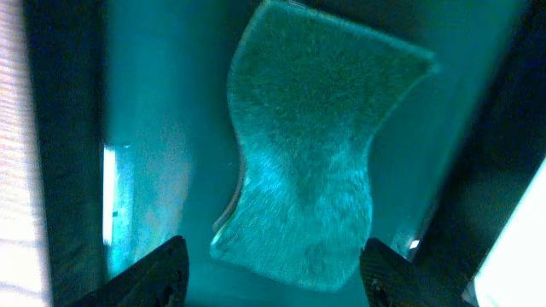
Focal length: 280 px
Input: Looking at this photo, would you say point (266, 129) is nearer to the camera than point (81, 201)? True or false?
Output: true
Input: So how much further back is point (60, 287) than point (241, 126), then? Roughly is fine. Reply in plain English.
Output: The camera's distance to point (60, 287) is greater than its distance to point (241, 126) by 0.04 m.
Input: Who's farther from the camera here, point (484, 120) or point (148, 287)? Reply in plain English.
Output: In this photo, of point (484, 120) and point (148, 287), the more distant one is point (484, 120).
Input: From this vantage point, how far off is point (480, 146)? Roughly is fine. Reply in plain English.
Output: The photo places point (480, 146) at a depth of 0.13 m.
